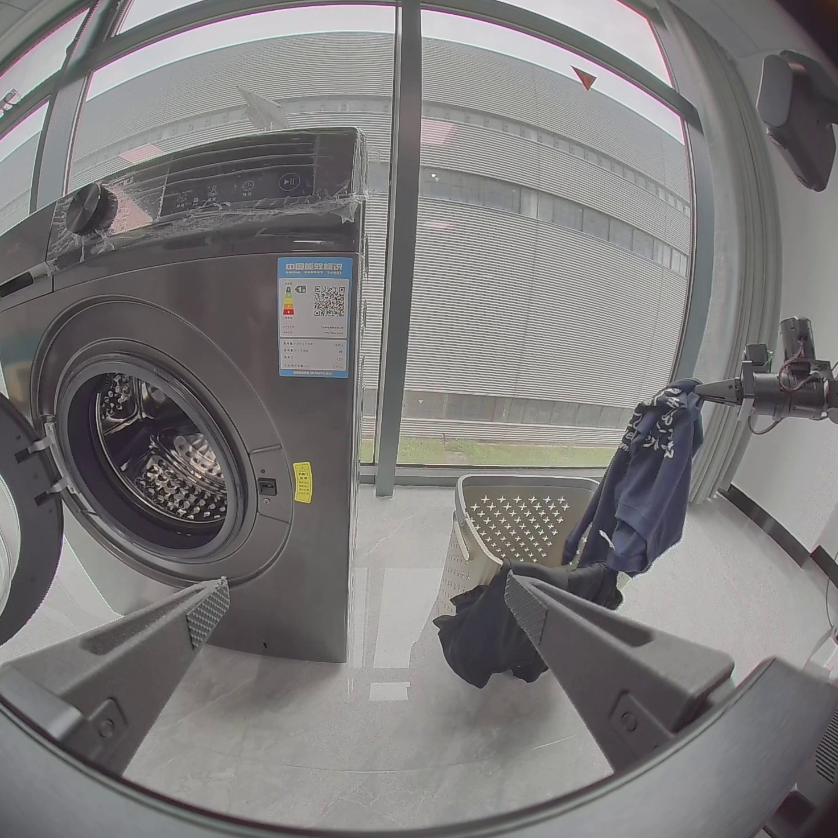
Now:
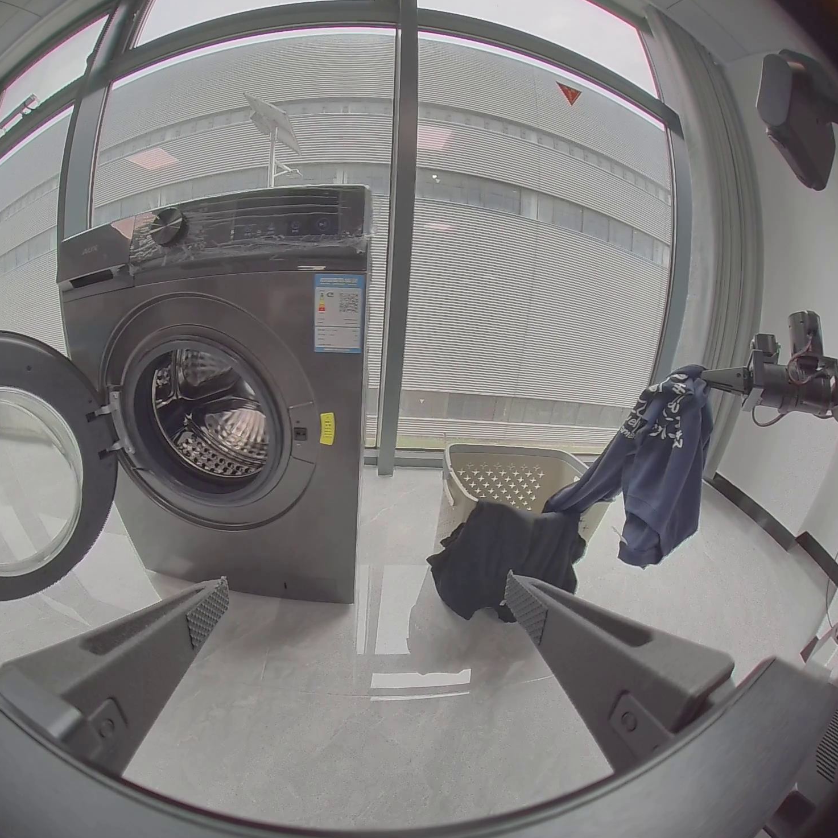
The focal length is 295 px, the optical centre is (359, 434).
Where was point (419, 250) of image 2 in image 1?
[419, 248]
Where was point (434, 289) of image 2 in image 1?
[435, 286]
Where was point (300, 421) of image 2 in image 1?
[265, 471]
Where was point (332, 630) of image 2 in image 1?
[321, 694]
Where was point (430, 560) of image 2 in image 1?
[438, 621]
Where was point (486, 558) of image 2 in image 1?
[508, 627]
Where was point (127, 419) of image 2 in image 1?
[65, 455]
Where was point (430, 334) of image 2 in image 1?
[429, 334]
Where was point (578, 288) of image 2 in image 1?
[597, 288]
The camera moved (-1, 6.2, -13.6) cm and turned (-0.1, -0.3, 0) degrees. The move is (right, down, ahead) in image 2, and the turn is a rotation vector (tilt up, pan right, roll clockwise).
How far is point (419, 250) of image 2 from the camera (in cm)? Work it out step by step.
In image 1: (419, 248)
Lens distortion: too large to triangulate
Depth by eye ≈ 100.5 cm
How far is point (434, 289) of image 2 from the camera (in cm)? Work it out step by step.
In image 1: (435, 286)
Lens distortion: too large to triangulate
Depth by eye ≈ 107.0 cm
